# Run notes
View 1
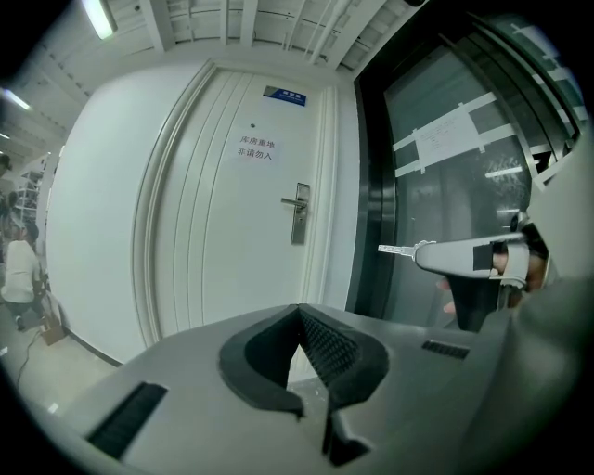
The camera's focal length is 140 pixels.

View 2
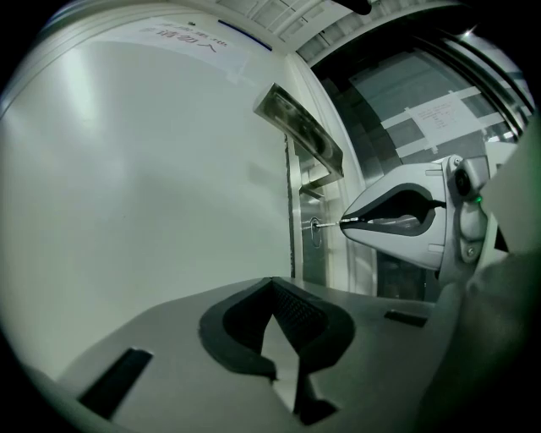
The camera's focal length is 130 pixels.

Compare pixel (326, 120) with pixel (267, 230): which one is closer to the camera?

pixel (267, 230)

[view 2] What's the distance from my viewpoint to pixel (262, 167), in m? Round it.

0.14 m

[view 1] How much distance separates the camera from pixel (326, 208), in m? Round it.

0.74 m

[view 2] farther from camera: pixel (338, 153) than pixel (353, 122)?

no

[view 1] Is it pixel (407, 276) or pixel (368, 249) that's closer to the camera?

pixel (407, 276)

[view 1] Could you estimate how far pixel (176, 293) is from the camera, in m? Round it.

0.56 m

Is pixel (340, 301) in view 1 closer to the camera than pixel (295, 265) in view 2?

no

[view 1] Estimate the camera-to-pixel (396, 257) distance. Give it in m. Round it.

0.67 m

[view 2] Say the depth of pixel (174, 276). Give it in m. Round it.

0.07 m

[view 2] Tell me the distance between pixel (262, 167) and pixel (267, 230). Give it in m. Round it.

0.07 m

